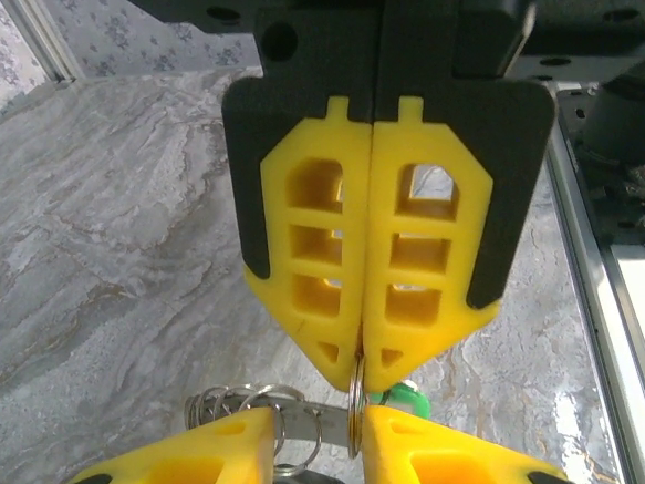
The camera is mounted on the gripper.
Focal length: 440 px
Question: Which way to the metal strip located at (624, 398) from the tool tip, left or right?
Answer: right

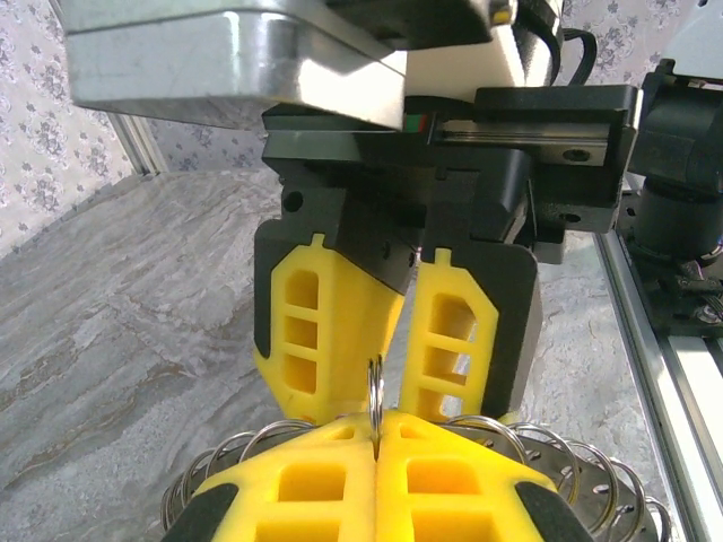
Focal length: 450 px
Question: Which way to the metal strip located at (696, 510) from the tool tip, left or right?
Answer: right

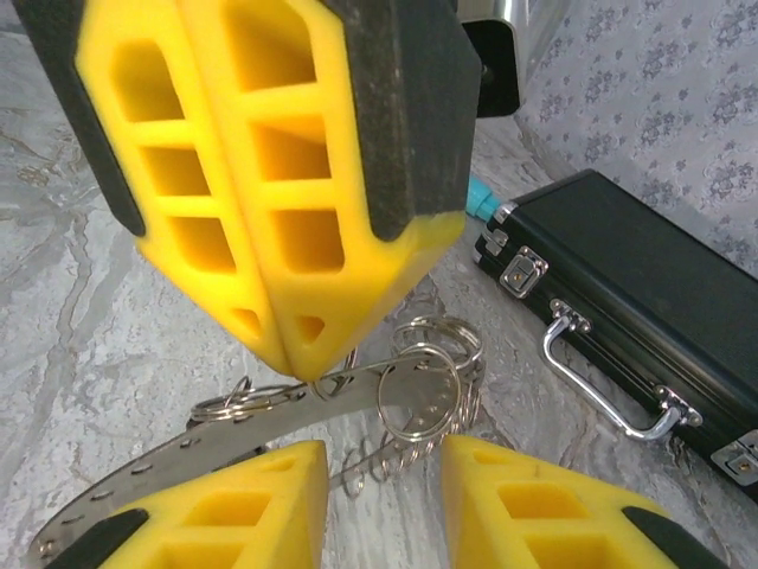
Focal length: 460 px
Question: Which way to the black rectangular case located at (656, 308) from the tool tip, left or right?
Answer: right

